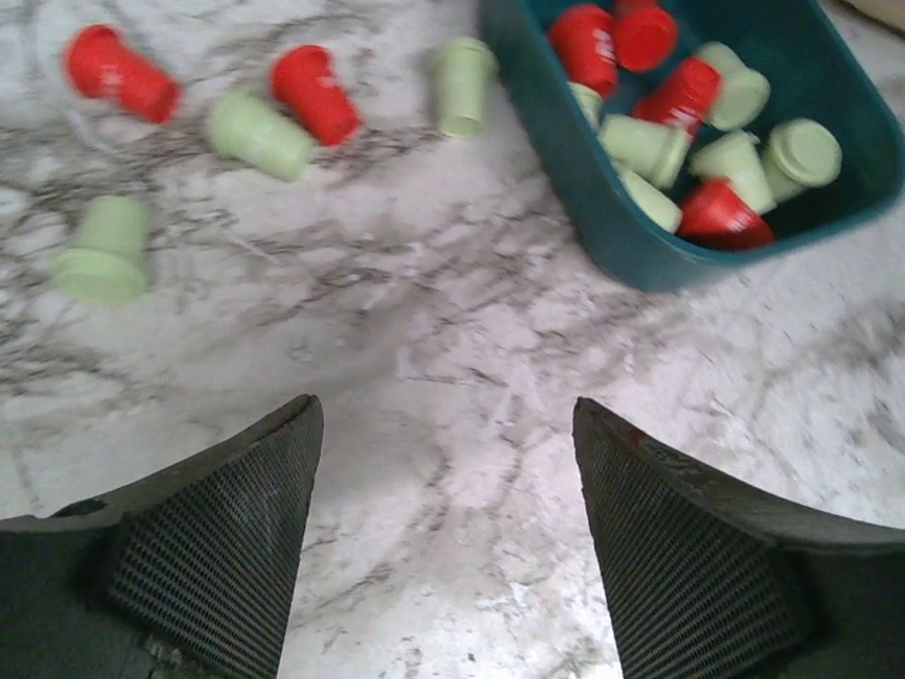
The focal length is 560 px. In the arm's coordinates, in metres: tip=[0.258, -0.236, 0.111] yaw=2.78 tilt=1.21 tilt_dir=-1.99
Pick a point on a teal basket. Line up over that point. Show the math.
Teal basket: pixel (784, 38)
Spot straight below the gripper: (400, 458)
Error right in the picture: about 0.204 m
Error up in the picture: about 0.228 m
Picture right, in the arm's axes = (cos(yaw), sin(yaw)) = (cos(2.78), sin(2.78)) = (-0.935, 0.354)
Picture up, in the arm's axes = (-sin(yaw), cos(yaw)) = (-0.354, -0.935)
Move = error right * picture right + error up * picture up = 0.204 * (-0.935, 0.354) + 0.228 * (-0.354, -0.935) = (-0.271, -0.141) m
Target = tip + move = (0.258, -0.236) + (-0.271, -0.141) = (-0.013, -0.377) m
Length of the move = sqrt((-0.271)^2 + (-0.141)^2) = 0.305 m
Lined up to begin with (within 0.02 m)? 0.305 >= 0.02, so no
